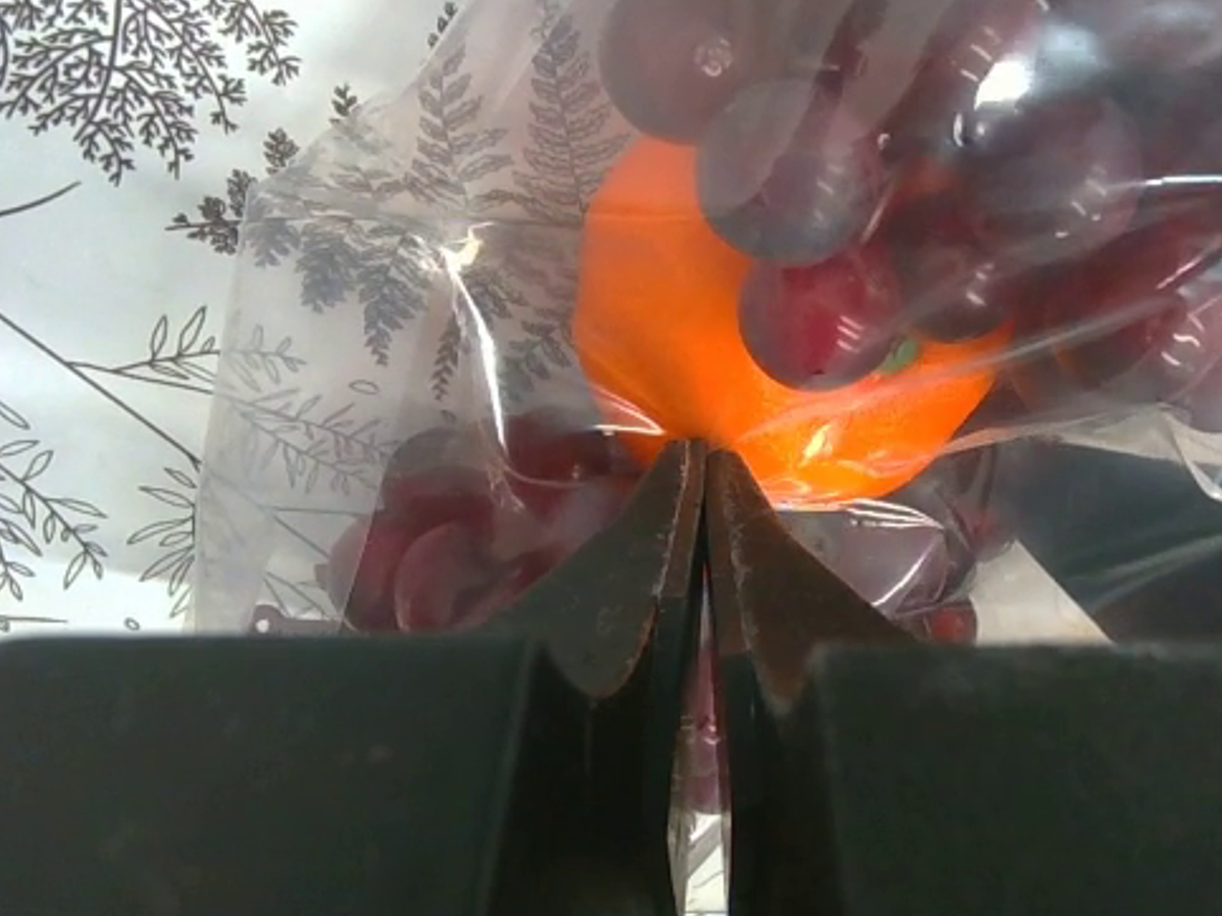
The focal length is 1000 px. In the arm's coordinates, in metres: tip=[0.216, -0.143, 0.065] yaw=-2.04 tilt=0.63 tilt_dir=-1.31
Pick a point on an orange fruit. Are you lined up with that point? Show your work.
Orange fruit: at (671, 370)
Going straight down, the gripper lands at: (579, 336)
Gap right in the image ≈ -0.004 m
Gap up in the image ≈ 0.016 m, ignoring height (the point only appears below the landing spot because of the viewpoint)
Image right, in the arm's axes = (cos(yaw), sin(yaw)) = (cos(-2.04), sin(-2.04)) = (-0.452, -0.892)
Image up, in the arm's axes = (-sin(yaw), cos(yaw)) = (0.892, -0.452)
Move = gap right × image right + gap up × image up = -0.004 × (-0.452, -0.892) + 0.016 × (0.892, -0.452) = (0.016, -0.004) m
New position = tip + move = (0.216, -0.143) + (0.016, -0.004) = (0.232, -0.147) m
Distance to move = √(0.016² + (-0.004)²) = 0.016 m
Lined up (within 0.02 m)? 0.016 < 0.02, so yes
